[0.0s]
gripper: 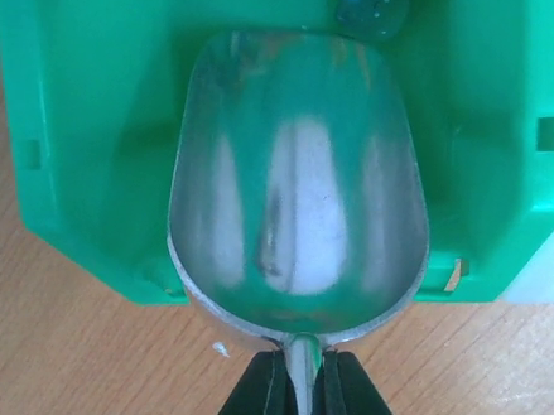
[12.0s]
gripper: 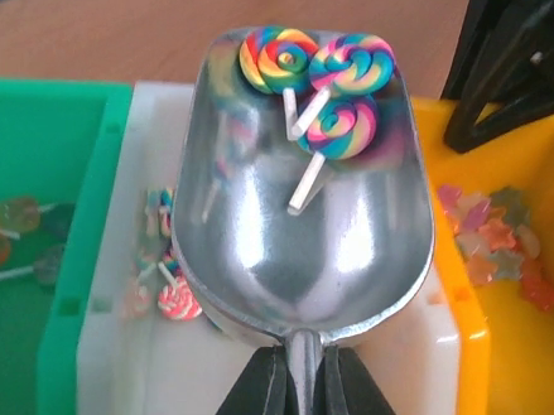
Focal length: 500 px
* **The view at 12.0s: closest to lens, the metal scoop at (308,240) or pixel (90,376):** the metal scoop at (308,240)
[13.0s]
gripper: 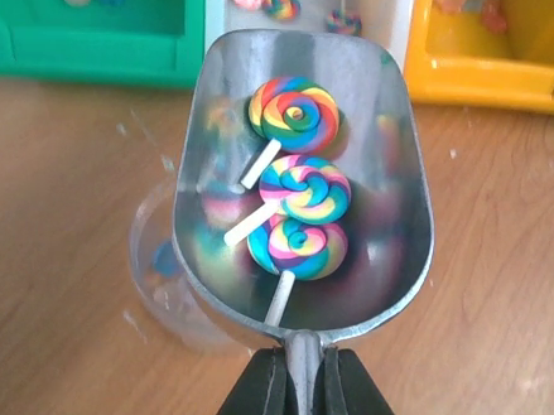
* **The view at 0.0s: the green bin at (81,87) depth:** 12.2 cm
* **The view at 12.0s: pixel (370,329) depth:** 9.5 cm
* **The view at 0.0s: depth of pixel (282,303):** 10.9 cm
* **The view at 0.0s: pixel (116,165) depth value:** 13.6 cm
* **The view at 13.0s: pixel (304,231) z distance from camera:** 12.2 cm
